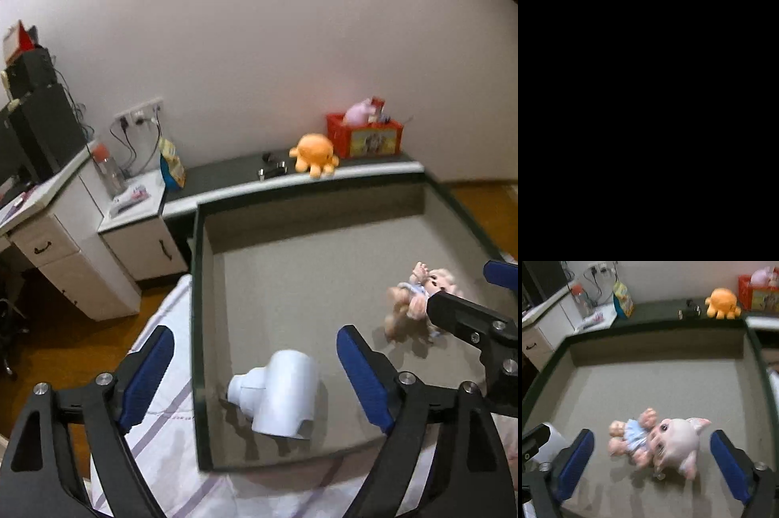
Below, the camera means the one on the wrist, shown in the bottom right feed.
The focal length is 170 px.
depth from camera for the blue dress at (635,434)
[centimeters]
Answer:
It's roughly 13.4 centimeters from the lens.
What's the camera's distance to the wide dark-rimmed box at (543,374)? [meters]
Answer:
Roughly 0.216 meters from the viewpoint.
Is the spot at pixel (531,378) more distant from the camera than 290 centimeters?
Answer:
No
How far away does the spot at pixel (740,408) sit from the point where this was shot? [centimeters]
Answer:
I'd estimate 16.7 centimeters.
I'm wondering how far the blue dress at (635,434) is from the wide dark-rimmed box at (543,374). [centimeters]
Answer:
Just about 17.5 centimeters.
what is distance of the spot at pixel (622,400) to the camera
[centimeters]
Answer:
21.3 centimeters, roughly.
